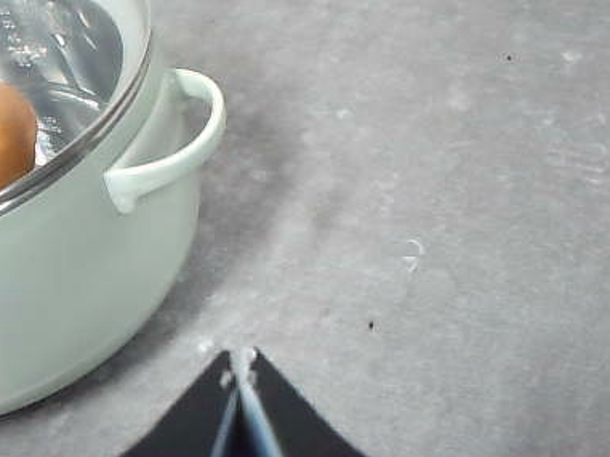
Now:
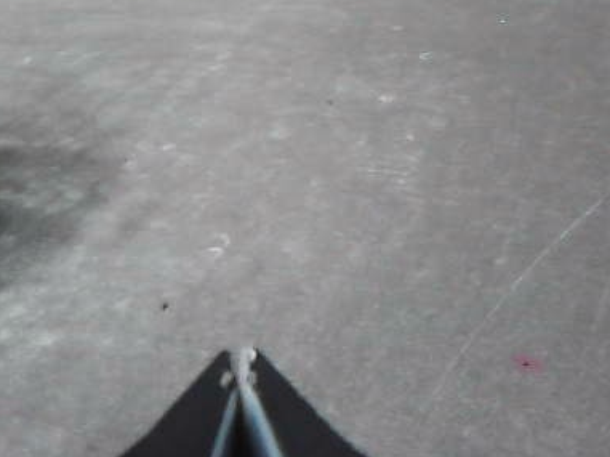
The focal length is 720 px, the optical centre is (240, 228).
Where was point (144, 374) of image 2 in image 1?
[365, 403]
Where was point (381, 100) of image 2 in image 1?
[566, 59]
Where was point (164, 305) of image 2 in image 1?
[370, 324]
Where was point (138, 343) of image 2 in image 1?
[353, 367]
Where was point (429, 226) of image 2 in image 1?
out of view
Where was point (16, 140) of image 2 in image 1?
hidden
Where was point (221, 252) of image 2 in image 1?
[417, 263]
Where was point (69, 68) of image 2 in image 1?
out of view
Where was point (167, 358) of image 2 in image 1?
[383, 387]
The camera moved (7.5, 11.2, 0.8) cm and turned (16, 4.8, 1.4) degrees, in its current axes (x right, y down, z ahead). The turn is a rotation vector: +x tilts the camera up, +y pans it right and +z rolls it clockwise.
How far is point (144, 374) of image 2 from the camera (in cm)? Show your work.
In image 1: (365, 403)
Lens distortion: small
Without the rotation = (365, 403) rotated by (-16, -4.8, -1.4) degrees = (321, 631)
Disparity in y = 631 − 374 = 257 px
Pixels from centre = 631 − 228 = 403 px
Depth = (focal length × move down − pixels from centre × move ahead) / disparity = (720 × 11.2 − 403 × 0.8) / 257 = (8064 − 322.4) / 257 = 7741.6 / 257 = 30.1 cm
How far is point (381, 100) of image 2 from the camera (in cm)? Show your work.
In image 1: (566, 59)
Lens distortion: small
Without the rotation = (566, 59) rotated by (-16, -4.8, -1.4) degrees = (487, 259)
Disparity in y = 259 − 100 = 159 px
Pixels from centre = 259 − 228 = 31 px
Depth = (focal length × move down − pixels from centre × move ahead) / disparity = (720 × 11.2 − 31 × 0.8) / 159 = (8064 − 24.8) / 159 = 8039.2 / 159 = 50.6 cm
